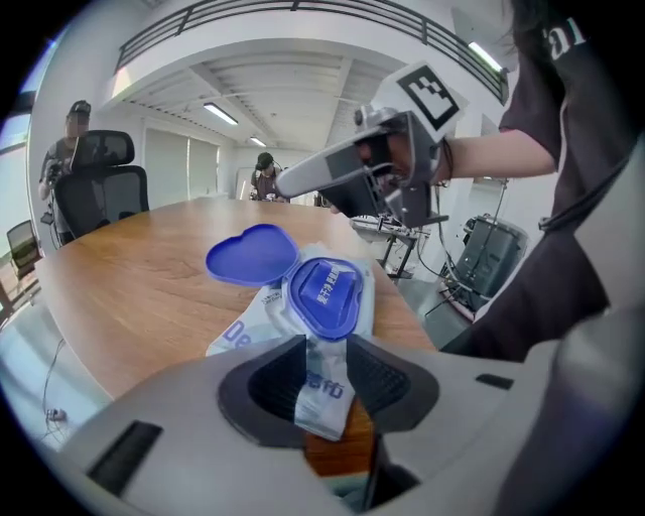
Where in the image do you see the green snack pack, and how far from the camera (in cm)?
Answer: I can't spot any green snack pack.
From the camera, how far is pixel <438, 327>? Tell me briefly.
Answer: About 121.3 cm.
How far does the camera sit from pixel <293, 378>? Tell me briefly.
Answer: Pixel <293, 378> sits about 8.1 cm away.
